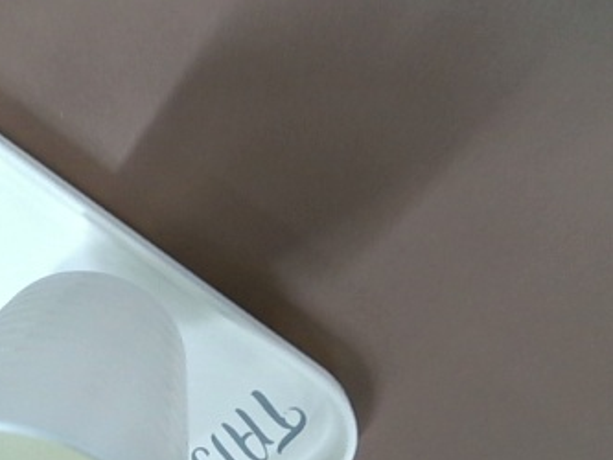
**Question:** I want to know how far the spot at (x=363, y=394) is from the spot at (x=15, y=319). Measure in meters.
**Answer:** 0.139 meters

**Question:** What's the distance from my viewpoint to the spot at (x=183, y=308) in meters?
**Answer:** 0.242 meters

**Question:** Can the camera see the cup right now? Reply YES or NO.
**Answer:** YES

